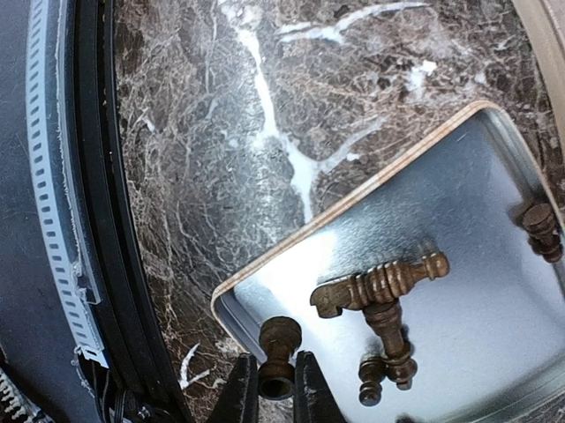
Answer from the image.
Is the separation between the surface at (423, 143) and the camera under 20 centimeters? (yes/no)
yes

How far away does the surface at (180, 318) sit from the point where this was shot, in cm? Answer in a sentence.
The camera sees the surface at (180, 318) at a depth of 18.2 centimeters.

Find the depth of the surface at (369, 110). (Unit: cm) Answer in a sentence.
In this image, the depth of the surface at (369, 110) is roughly 12.3 centimeters.

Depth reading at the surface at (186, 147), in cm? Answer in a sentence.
The range from the camera to the surface at (186, 147) is 15.5 centimeters.

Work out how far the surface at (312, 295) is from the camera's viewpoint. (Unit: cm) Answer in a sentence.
The camera is separated from the surface at (312, 295) by 13.6 centimeters.

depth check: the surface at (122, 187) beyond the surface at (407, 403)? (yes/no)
yes

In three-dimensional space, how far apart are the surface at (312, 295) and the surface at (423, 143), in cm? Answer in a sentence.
The real-world distance between the surface at (312, 295) and the surface at (423, 143) is approximately 8.3 centimeters.

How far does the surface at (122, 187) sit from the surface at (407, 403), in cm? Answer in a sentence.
The direct distance between the surface at (407, 403) and the surface at (122, 187) works out to 22.1 centimeters.

